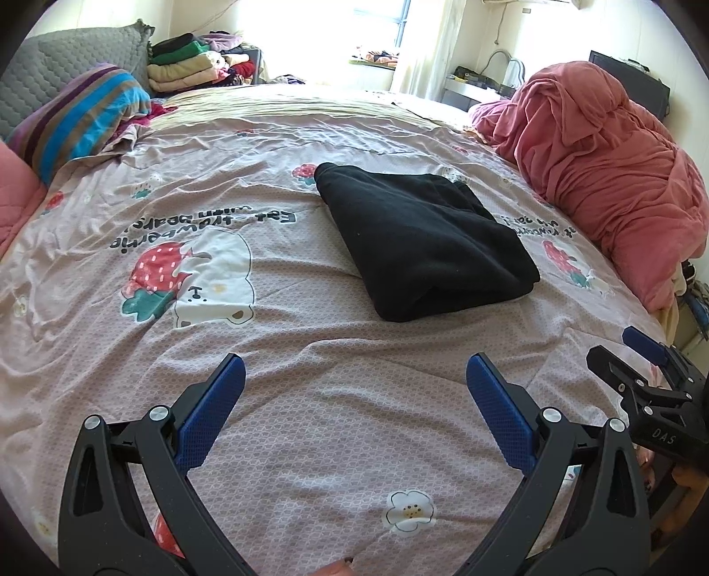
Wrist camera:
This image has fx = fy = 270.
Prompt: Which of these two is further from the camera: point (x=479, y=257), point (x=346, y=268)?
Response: Point (x=346, y=268), it's more distant.

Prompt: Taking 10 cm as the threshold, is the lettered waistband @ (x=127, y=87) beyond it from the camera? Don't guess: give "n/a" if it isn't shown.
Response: n/a

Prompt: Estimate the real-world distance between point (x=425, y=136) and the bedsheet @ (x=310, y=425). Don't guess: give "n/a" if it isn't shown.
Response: The distance is about 70.2 cm.

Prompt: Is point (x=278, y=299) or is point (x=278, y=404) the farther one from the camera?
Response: Point (x=278, y=299) is further away.

